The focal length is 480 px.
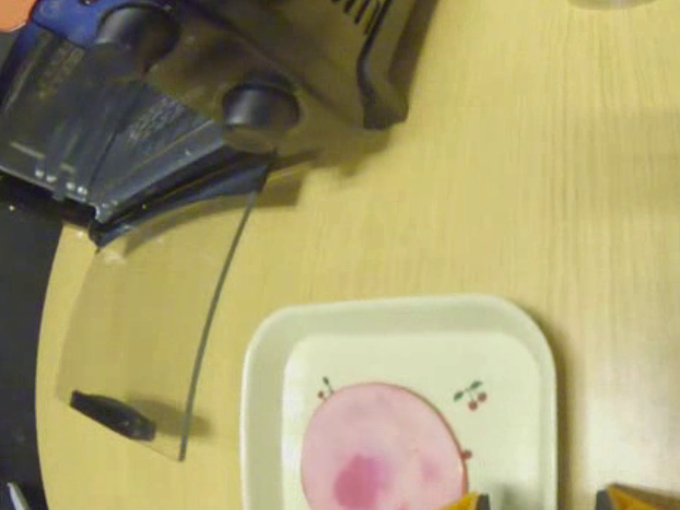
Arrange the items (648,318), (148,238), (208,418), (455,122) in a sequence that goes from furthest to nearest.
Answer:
1. (148,238)
2. (208,418)
3. (455,122)
4. (648,318)

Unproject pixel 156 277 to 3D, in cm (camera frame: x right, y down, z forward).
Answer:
(-15.6, 1.5, 37.2)

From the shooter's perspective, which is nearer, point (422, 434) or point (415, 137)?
point (422, 434)

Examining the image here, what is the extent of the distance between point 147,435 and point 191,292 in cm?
11.7

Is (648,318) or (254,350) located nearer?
(648,318)

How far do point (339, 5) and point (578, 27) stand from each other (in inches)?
4.84

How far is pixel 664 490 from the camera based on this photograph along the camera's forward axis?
0.339 feet

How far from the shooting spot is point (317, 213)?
0.863 ft

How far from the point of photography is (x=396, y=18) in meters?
0.247

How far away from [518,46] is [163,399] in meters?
0.333

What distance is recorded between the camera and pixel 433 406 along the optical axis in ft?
0.549

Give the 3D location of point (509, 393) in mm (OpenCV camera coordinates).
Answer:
(57, 55, 150)

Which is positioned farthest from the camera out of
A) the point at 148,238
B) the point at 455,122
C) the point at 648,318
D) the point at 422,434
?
the point at 148,238

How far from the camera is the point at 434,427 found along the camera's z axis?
0.532 ft

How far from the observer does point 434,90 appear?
24.4cm

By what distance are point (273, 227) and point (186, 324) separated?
0.098 meters

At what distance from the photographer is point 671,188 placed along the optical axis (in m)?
0.139

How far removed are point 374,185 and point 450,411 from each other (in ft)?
0.437

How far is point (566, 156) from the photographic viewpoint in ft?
0.572

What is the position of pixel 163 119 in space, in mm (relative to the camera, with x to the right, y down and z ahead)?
(-176, -141, 402)

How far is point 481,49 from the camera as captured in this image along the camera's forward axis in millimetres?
237

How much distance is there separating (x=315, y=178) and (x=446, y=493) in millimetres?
203

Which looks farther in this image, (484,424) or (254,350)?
(254,350)
